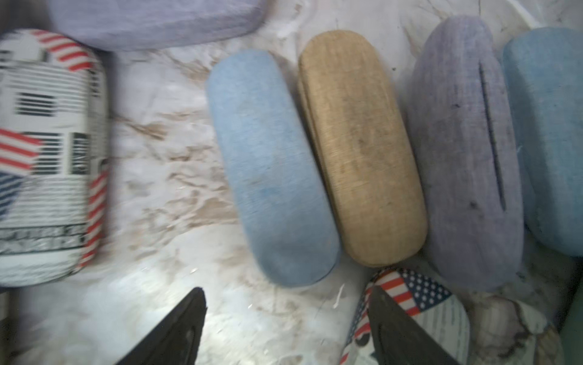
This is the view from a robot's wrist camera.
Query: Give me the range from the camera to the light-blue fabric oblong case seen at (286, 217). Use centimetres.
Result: 13.0 cm
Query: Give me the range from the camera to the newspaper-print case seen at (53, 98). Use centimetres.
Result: 13.7 cm
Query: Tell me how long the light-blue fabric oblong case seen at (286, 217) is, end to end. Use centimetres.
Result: 15.6 cm
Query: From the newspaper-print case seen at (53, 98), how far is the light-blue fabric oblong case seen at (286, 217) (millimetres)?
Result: 173 mm
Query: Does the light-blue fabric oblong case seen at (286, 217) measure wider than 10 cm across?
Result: no
